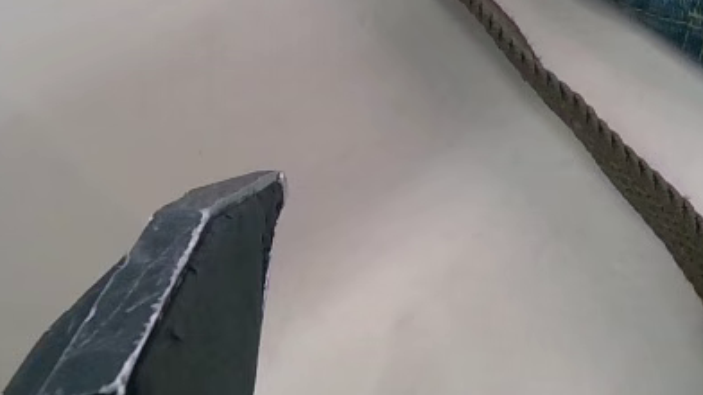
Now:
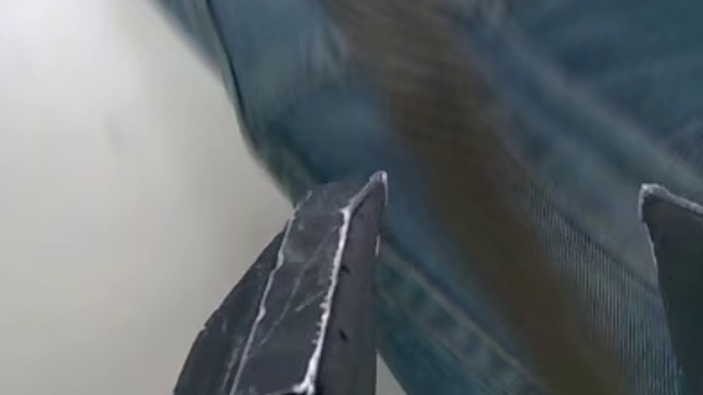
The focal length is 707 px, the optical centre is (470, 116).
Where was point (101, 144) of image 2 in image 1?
out of view
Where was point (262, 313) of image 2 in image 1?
on the gripper
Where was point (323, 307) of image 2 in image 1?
on the gripper
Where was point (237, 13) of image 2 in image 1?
out of view
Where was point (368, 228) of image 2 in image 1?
on the gripper
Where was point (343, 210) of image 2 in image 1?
on the gripper
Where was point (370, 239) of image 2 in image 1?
on the gripper
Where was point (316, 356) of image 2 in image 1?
on the gripper
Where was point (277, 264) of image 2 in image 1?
on the gripper
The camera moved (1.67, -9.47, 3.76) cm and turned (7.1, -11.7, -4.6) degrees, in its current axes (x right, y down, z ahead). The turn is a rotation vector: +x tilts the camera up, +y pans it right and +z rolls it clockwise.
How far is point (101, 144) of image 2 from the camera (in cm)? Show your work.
Same point in image 1: out of view, so can't triangulate
Estimated depth: about 24.2 cm
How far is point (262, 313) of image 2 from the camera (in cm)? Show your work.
Same point in image 1: it moves with the camera, so can't triangulate
Estimated depth: about 6.7 cm
